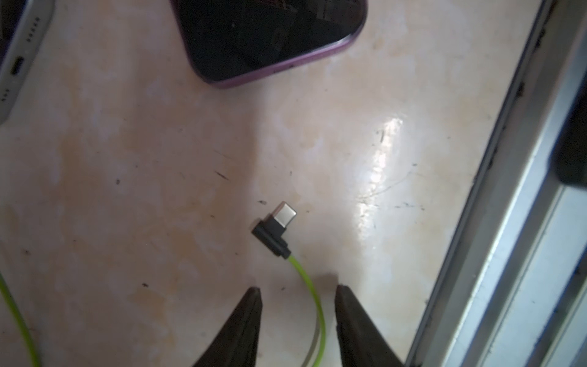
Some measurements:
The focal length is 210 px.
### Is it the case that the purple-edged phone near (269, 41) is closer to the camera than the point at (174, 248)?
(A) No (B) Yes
(B)

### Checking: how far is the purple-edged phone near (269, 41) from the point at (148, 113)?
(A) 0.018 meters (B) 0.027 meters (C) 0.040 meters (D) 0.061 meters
(D)

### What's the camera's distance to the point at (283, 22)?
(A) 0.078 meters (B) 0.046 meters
(A)

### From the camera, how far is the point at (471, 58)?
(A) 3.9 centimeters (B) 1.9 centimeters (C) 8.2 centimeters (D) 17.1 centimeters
(C)

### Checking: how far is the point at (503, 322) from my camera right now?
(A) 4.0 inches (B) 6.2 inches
(A)

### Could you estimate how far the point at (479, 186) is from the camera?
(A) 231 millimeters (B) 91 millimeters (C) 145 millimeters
(B)

